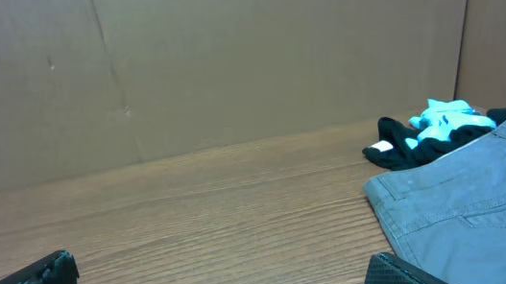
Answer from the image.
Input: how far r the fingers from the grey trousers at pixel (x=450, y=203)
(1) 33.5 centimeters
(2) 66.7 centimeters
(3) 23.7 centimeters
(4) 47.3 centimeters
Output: 1
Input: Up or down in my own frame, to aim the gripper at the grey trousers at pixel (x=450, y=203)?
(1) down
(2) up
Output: 1
